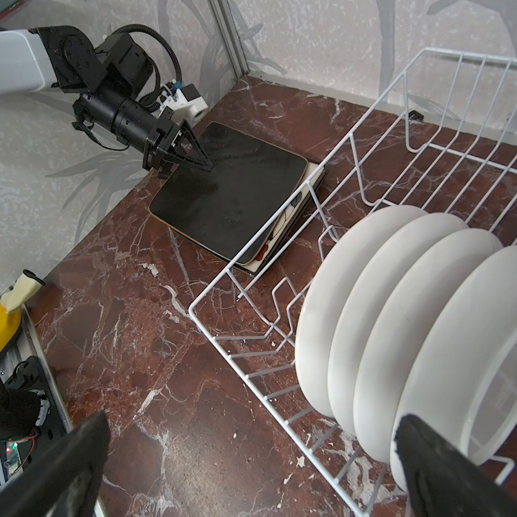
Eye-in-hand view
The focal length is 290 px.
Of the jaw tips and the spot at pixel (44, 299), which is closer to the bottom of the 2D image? the jaw tips
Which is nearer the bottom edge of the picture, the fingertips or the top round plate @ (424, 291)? the fingertips
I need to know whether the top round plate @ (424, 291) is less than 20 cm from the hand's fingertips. yes
